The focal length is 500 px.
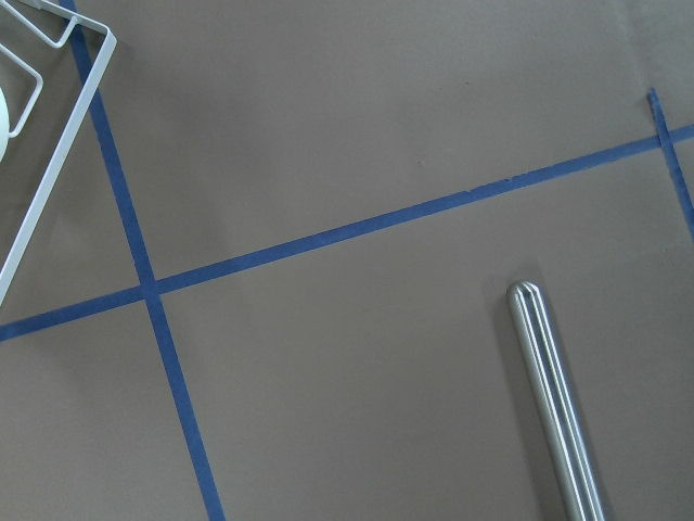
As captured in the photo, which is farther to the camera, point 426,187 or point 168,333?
point 426,187

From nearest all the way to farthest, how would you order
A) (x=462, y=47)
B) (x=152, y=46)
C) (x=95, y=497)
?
(x=95, y=497) → (x=152, y=46) → (x=462, y=47)

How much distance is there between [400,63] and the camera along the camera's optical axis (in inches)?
14.64

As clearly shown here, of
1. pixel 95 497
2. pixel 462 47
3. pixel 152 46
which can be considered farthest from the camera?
pixel 462 47

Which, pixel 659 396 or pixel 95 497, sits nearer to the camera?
pixel 95 497

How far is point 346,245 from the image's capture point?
0.358 meters

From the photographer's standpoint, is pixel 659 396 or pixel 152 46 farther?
pixel 659 396

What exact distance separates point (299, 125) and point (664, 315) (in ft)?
1.015

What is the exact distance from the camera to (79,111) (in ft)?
1.114

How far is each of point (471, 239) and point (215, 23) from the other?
240 millimetres

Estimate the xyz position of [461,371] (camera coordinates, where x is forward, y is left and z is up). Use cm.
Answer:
(36.3, -8.2, -7.8)

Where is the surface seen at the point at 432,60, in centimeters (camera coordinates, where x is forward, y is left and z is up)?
(37.5, -6.3, 15.1)

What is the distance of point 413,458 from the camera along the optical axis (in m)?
0.355

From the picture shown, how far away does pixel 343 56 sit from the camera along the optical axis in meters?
0.367

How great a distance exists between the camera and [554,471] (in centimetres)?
36.7

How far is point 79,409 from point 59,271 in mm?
92

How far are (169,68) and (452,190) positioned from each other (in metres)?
0.218

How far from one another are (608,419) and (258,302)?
272 mm

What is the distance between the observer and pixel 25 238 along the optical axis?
33.0 centimetres

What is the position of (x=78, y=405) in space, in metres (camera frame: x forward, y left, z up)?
(0.330, 0.176, -0.093)

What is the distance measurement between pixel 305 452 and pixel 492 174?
24.0cm

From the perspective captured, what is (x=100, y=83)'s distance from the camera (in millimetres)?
344

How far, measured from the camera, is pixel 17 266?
0.330m
